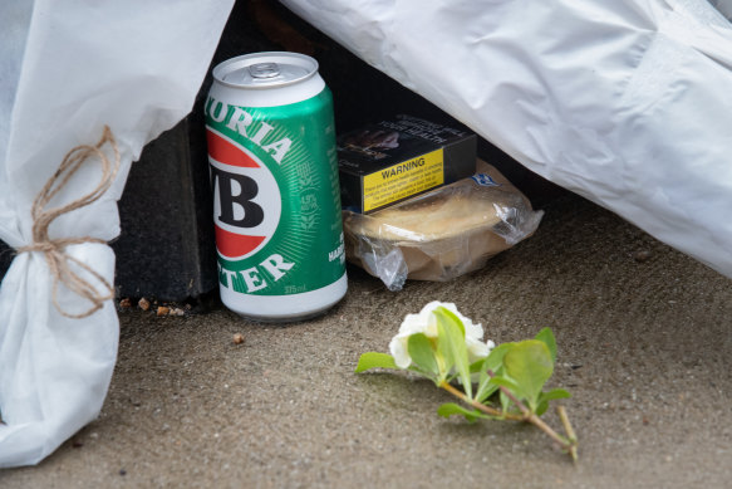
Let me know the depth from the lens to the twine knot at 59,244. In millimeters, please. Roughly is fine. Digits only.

596

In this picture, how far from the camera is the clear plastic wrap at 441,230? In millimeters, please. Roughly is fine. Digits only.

717

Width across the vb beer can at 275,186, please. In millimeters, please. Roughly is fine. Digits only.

63

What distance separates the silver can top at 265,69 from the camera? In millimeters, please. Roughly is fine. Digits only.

674

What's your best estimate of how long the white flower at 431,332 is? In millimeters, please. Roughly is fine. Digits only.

47

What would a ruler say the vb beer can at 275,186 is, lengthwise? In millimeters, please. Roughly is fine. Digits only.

137

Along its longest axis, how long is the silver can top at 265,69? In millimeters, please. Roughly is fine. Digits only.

53

